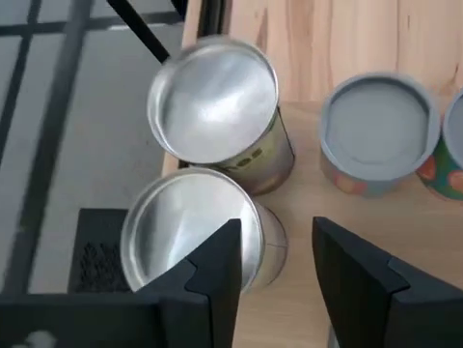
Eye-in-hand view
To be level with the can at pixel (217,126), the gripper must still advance 51 mm.
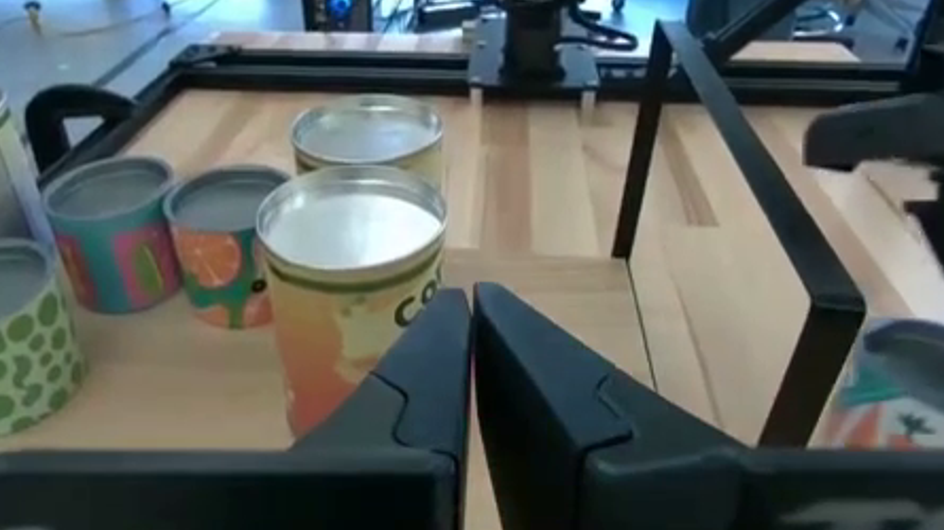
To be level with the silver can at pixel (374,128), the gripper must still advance 203 mm.
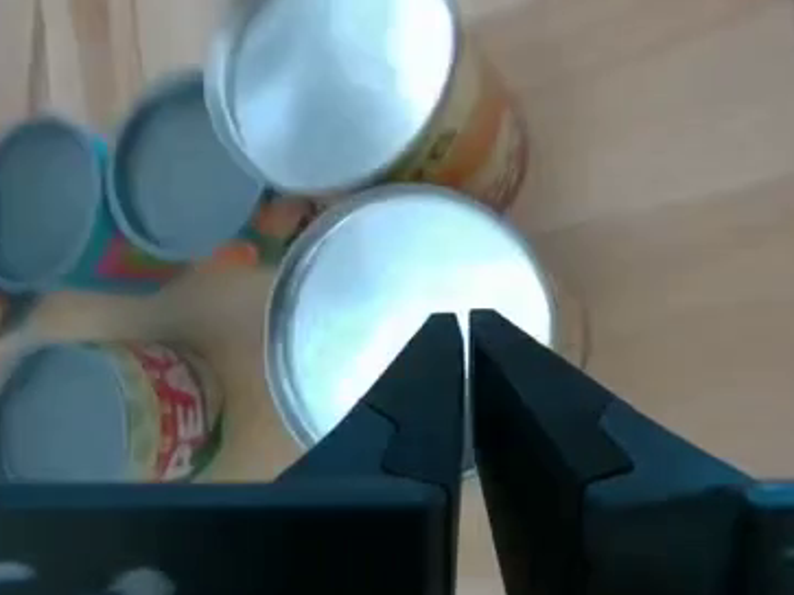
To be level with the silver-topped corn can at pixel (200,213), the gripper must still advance 121 mm.
